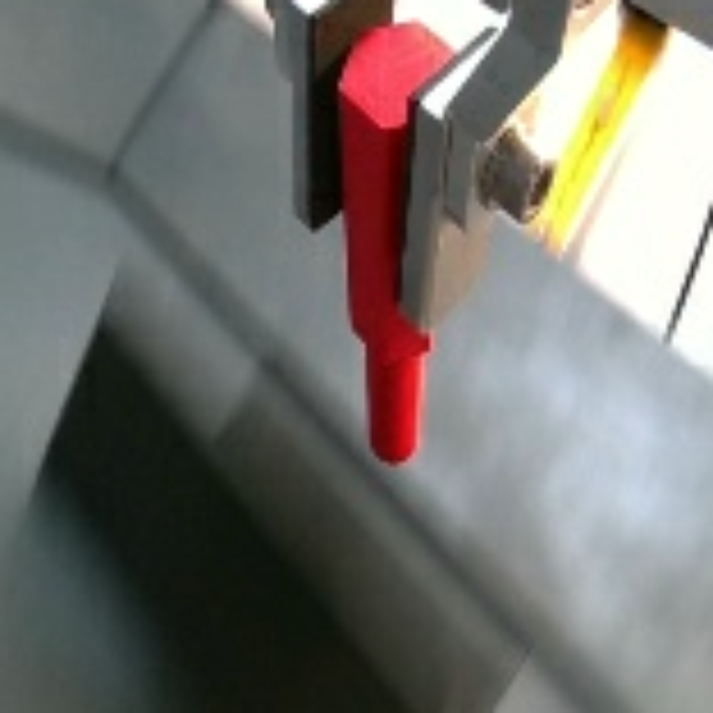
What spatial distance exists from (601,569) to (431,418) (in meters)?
0.113

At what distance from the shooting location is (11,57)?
45.2 cm

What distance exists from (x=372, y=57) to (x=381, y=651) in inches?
3.51

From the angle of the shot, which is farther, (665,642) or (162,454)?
(665,642)

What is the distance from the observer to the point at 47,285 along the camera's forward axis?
314 millimetres

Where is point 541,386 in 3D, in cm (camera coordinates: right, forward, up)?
(11.2, 43.9, -1.4)

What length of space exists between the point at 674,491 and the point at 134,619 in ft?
1.061

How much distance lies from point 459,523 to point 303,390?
0.111m

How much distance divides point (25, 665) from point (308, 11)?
116mm

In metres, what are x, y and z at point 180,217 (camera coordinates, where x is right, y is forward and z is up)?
(-0.125, 0.507, 0.074)

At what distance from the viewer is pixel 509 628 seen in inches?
14.38

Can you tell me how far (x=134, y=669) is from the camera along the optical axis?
0.170 m

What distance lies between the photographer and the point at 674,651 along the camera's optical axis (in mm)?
358

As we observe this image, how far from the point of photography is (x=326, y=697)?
15.3 cm

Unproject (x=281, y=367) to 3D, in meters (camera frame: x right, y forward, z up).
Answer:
(-0.047, 0.444, -0.005)

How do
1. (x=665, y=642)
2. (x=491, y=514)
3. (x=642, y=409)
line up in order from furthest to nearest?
(x=642, y=409) → (x=491, y=514) → (x=665, y=642)

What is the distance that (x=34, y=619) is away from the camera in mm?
161

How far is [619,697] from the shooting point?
34.7 cm

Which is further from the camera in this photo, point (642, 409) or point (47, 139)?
point (47, 139)

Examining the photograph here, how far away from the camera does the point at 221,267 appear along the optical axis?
1.591 feet

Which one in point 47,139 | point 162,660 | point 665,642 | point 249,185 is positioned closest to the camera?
point 162,660

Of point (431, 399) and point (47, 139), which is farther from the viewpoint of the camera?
point (47, 139)
